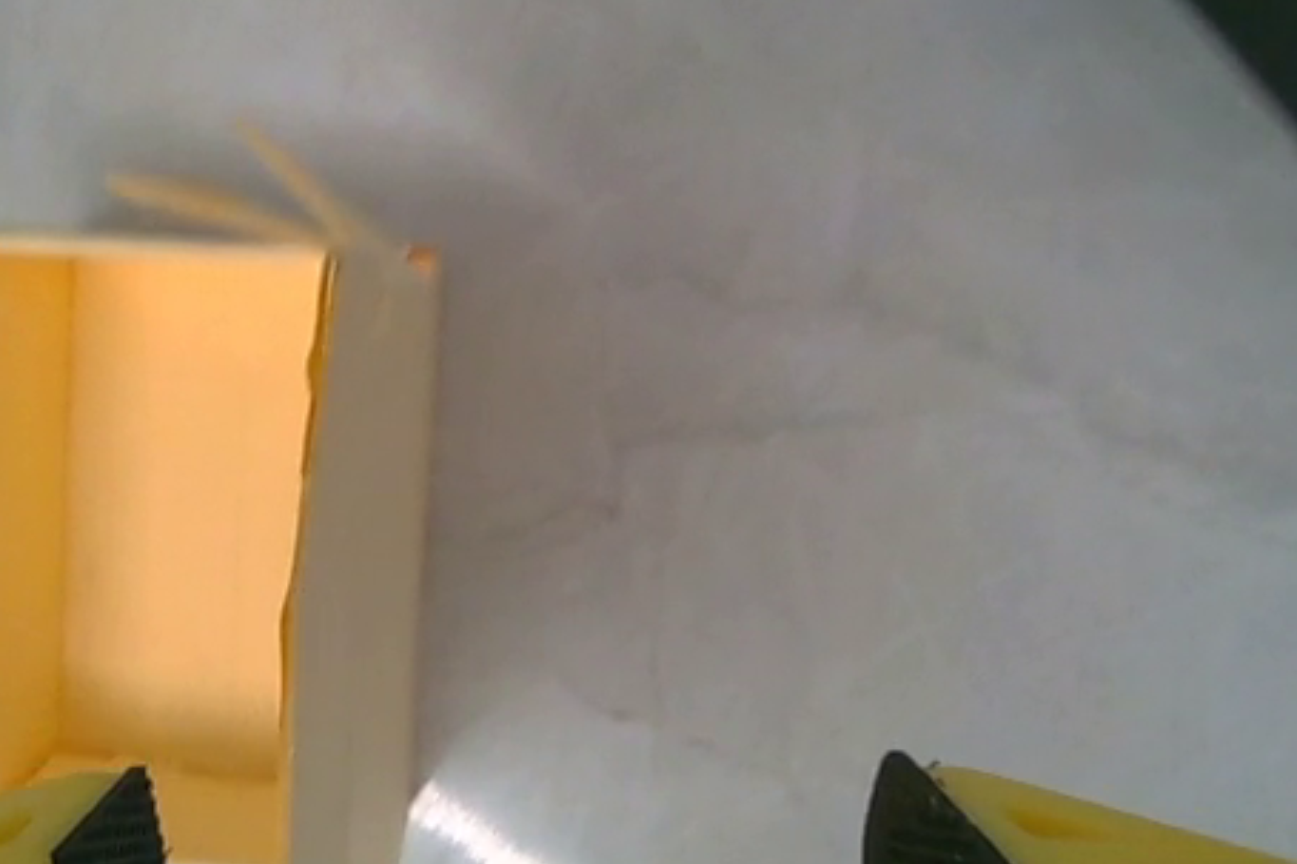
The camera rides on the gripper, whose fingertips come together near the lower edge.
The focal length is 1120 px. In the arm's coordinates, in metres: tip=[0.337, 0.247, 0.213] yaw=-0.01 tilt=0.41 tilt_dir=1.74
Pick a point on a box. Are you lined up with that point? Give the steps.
Box: pixel (155, 531)
Going straight down, the gripper lands at: (570, 498)
Error right in the picture ≈ -0.112 m
Error up in the picture ≈ -0.009 m
Picture right, in the arm's axes = (cos(yaw), sin(yaw)) = (cos(-0.01), sin(-0.01)) = (1.000, -0.010)
Picture up, in the arm's axes = (-sin(yaw), cos(yaw)) = (0.010, 1.000)
Move = error right × picture right + error up × picture up = -0.112 × (1.000, -0.010) + (-0.009) × (0.010, 1.000) = (-0.112, -0.008) m
New position = tip + move = (0.337, 0.247) + (-0.112, -0.008) = (0.225, 0.239) m
Length of the move = √((-0.112)² + (-0.008)²) = 0.112 m
Lined up (within 0.02 m)? 0.112 ≥ 0.02, so no
